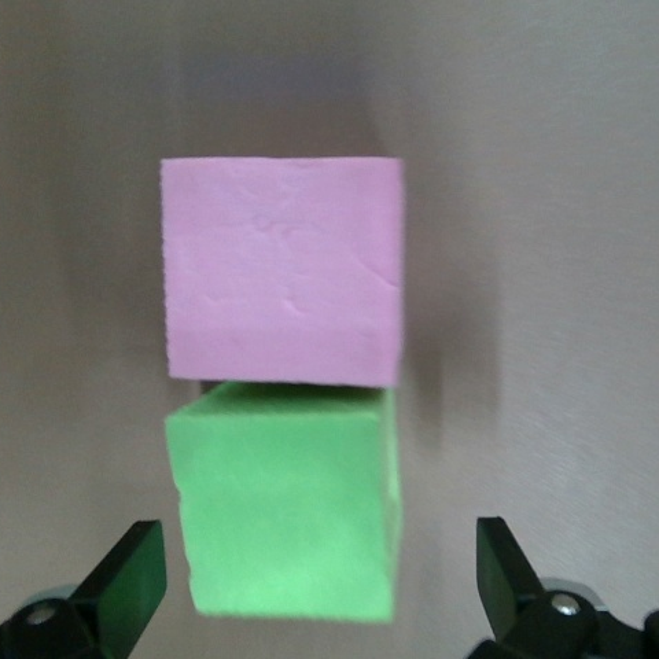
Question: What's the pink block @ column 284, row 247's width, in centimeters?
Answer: The pink block @ column 284, row 247: about 6cm.

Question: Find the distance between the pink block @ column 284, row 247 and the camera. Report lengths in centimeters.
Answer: Its depth is about 14cm.

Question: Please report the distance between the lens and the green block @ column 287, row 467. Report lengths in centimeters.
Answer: Depth: 14cm.

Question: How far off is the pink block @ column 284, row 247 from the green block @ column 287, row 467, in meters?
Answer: Approximately 0.06m.

